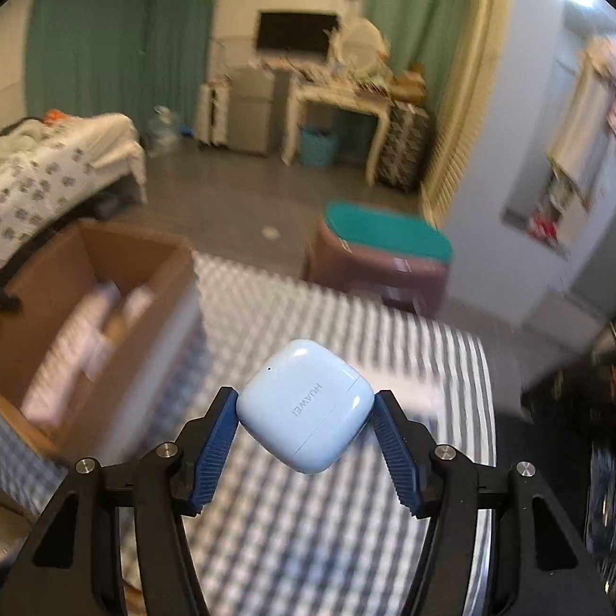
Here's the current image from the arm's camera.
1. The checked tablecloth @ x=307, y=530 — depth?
20.0 cm.
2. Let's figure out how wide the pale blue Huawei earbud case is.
4.6 cm.
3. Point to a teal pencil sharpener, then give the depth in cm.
Not in view.
